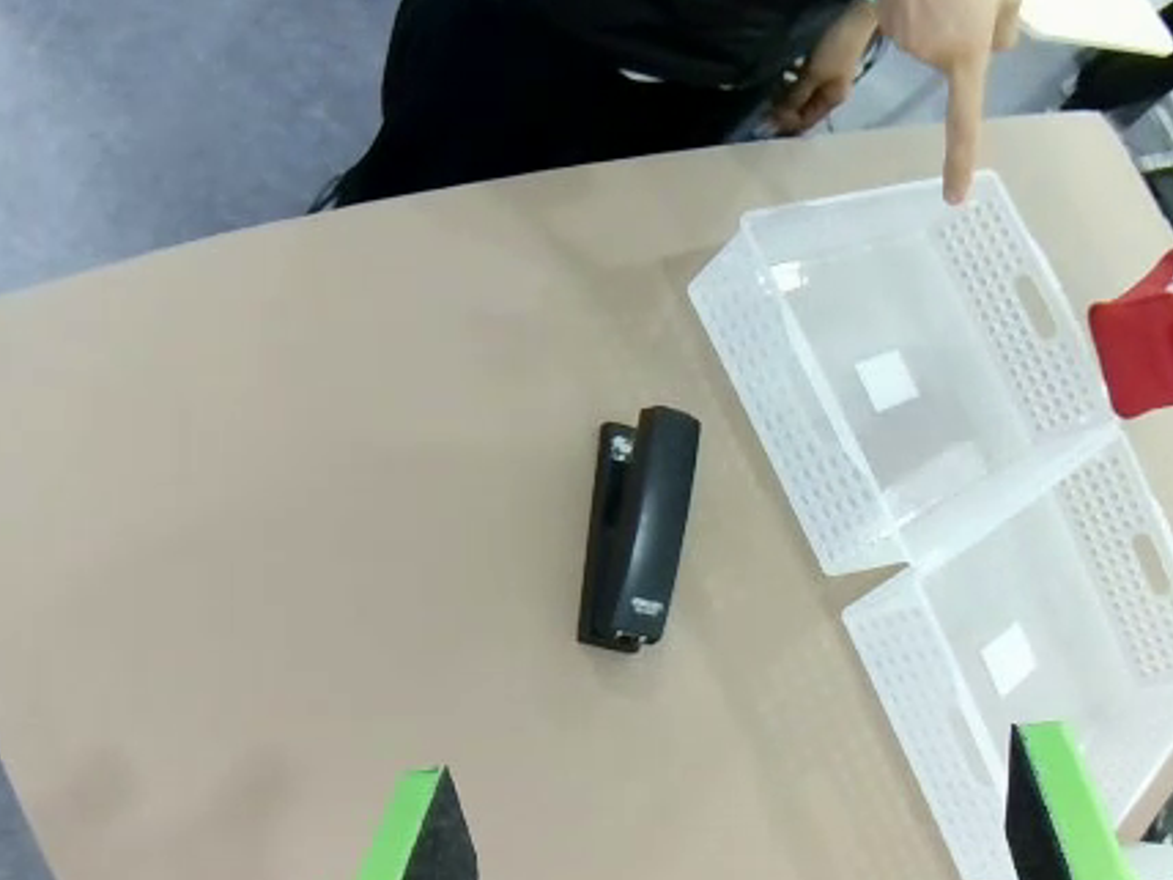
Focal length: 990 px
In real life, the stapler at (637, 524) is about 0.117 meters long.
